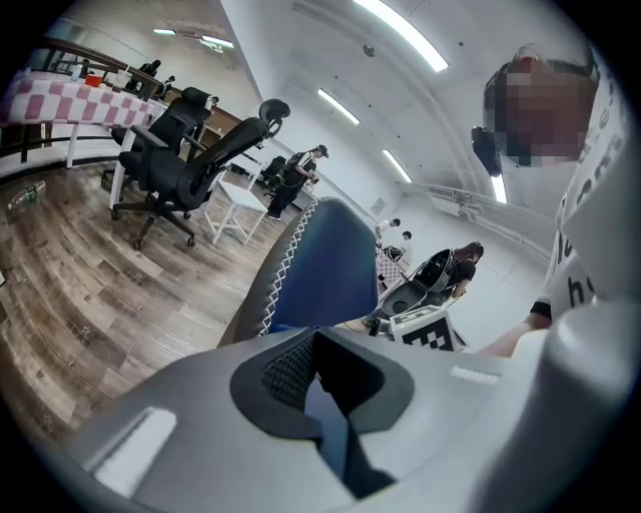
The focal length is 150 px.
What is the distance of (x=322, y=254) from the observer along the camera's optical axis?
0.21 metres

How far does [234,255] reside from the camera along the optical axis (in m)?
1.24

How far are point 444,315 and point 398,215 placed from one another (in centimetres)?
592.9

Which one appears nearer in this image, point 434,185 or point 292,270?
point 292,270

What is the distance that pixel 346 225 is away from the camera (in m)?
0.24

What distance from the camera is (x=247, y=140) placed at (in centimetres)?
78.3

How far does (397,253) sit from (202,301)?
3657mm

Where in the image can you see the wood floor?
(90, 292)

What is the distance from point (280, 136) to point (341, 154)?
2.01m

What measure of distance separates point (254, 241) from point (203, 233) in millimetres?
579

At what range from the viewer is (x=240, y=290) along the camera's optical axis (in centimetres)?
100.9

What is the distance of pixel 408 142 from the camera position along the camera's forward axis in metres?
3.10

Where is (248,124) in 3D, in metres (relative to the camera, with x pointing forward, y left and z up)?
(0.541, 0.306, 0.590)

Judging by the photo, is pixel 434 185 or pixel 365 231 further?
pixel 434 185

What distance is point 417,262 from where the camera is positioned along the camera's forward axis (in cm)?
362.7

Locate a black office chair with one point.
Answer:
(180, 150)

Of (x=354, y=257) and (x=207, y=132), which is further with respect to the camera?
(x=207, y=132)

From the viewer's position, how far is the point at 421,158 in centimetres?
325.8

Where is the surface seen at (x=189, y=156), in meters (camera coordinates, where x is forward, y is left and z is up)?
(0.879, 1.005, 0.767)
